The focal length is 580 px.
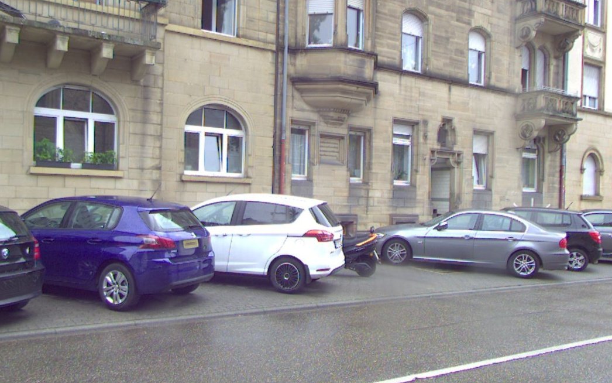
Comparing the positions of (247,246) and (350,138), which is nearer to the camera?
(247,246)

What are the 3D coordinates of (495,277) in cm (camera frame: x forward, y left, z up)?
(1259, -391, -173)

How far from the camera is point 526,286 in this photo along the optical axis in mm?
11693

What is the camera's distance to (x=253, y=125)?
53.5ft

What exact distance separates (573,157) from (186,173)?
62.5ft

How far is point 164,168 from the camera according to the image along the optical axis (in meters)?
14.6

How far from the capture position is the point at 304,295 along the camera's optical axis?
9.36m

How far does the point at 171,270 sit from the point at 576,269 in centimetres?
1108

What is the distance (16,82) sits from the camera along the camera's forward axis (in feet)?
39.1

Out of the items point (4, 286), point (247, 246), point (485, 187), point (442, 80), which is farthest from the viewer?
point (485, 187)

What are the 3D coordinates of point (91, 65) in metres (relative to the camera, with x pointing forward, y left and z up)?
(12.68, 4.89, 2.76)

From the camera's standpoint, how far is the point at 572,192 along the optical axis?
2688cm

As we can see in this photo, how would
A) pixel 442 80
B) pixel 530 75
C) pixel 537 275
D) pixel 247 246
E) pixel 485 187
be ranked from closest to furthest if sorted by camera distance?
pixel 247 246 < pixel 537 275 < pixel 442 80 < pixel 485 187 < pixel 530 75

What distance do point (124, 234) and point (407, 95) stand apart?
1448 cm

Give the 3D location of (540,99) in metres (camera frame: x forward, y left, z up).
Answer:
(23.44, -8.89, 3.40)

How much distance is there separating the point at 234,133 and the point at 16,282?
10.7 meters

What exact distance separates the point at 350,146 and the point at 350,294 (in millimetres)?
10619

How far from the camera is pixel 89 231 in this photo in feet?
25.4

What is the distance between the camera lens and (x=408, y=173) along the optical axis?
2056 cm

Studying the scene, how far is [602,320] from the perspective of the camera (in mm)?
8306

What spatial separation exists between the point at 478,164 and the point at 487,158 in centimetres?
38

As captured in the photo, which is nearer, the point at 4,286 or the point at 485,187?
the point at 4,286

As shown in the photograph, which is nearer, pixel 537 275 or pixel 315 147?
pixel 537 275
